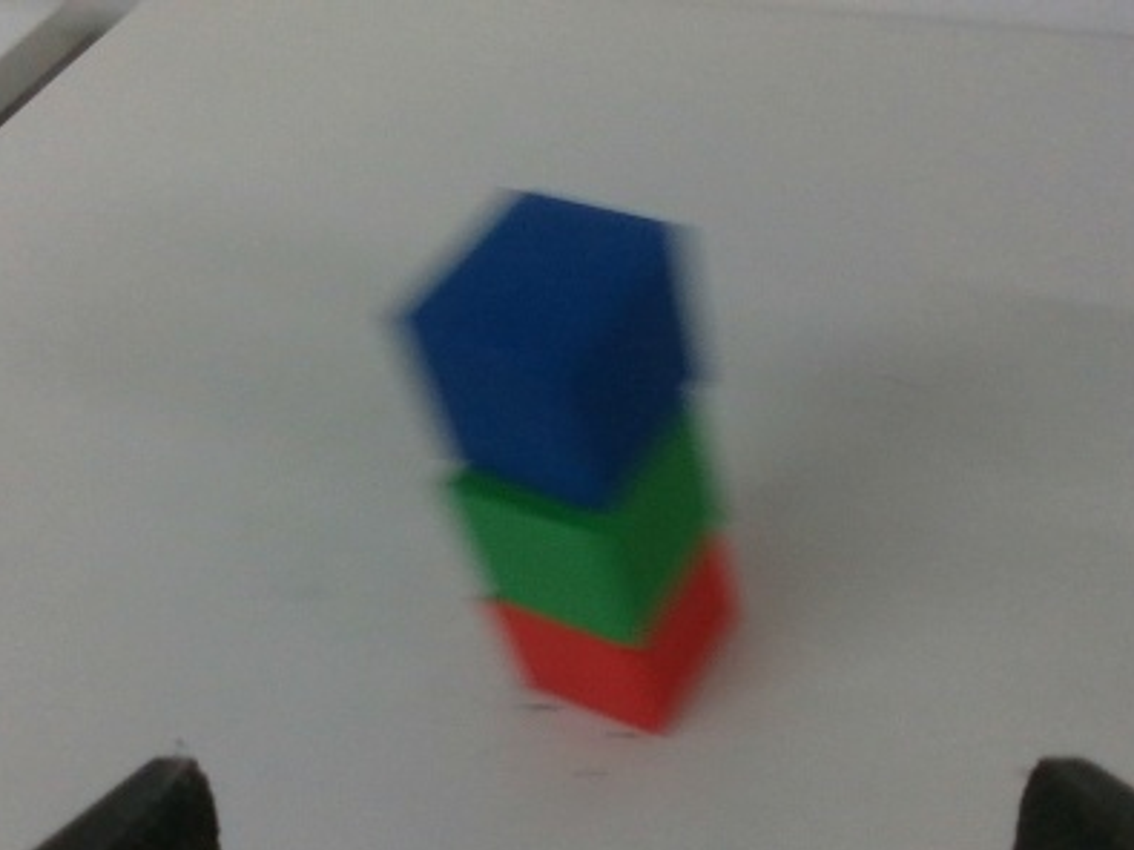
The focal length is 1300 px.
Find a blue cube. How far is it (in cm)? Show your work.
Pixel: (546, 325)
Edge pixels: (500, 474), (600, 211)
Size in pixels = √((600 - 500)² + (474 - 211)²) = 281 px
True size ≈ 6.8 cm
Depth = focal length × true size / size in pixels = 1300 × 6.8 / 281 = 31.5 cm
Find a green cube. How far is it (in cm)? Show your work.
Pixel: (584, 564)
Edge pixels: (487, 574), (715, 515)
Size in pixels = √((715 - 487)² + (574 - 515)²) = 236 px
True size ≈ 6.4 cm
Depth = focal length × true size / size in pixels = 1300 × 6.4 / 236 = 35.3 cm
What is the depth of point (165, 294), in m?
0.588
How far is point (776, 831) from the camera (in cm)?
36.2
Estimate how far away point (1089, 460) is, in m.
0.414
